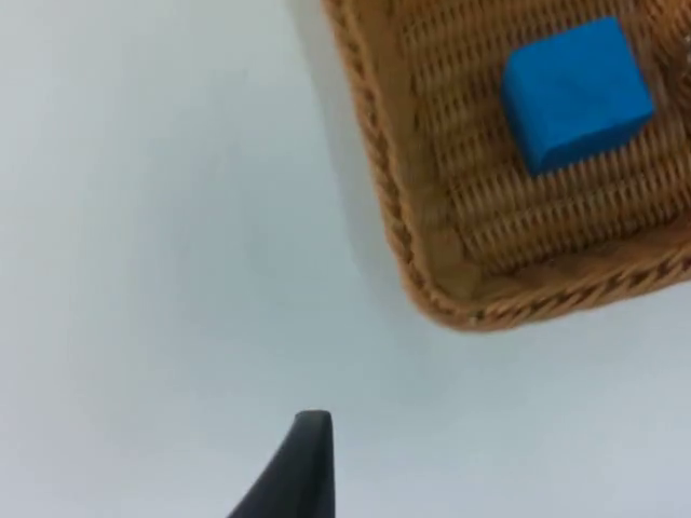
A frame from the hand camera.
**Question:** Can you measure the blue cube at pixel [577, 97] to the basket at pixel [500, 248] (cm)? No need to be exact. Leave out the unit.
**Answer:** 9

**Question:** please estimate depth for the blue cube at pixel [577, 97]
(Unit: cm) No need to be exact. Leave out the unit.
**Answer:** 30

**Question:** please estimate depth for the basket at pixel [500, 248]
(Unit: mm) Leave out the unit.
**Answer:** 349

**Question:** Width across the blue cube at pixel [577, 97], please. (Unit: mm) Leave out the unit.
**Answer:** 65

